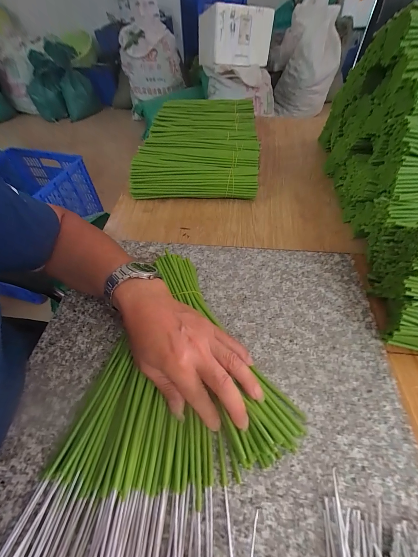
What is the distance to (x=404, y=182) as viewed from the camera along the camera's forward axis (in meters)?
0.345

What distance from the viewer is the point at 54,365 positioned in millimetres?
310

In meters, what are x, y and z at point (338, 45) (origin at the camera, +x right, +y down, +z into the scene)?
(0.949, -1.711, 1.783)

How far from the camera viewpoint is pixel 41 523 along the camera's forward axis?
0.724ft

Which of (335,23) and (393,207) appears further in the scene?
(335,23)

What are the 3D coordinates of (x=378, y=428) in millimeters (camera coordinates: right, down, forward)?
(180, 160, 259)

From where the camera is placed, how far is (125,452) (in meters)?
0.239

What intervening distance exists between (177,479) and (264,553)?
0.092 m

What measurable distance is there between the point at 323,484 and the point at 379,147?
0.476 metres

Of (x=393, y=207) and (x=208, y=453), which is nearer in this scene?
(x=208, y=453)

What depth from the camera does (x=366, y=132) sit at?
0.437m

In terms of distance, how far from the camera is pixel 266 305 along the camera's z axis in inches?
13.95

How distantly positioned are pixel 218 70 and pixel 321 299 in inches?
82.43

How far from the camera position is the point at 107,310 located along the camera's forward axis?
355 mm

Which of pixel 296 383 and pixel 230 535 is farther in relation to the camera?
pixel 296 383

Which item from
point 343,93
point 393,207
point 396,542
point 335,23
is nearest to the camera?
point 396,542

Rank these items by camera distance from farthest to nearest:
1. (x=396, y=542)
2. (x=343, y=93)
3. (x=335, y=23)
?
1. (x=335, y=23)
2. (x=343, y=93)
3. (x=396, y=542)

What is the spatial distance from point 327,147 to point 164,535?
782mm

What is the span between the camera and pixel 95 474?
0.231 m

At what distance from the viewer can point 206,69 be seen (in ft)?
6.609

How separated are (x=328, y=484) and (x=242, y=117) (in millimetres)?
801

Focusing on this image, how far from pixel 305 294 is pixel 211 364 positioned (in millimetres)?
197

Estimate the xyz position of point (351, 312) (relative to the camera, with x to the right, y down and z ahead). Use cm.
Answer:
(20.0, 4.9, 34.3)
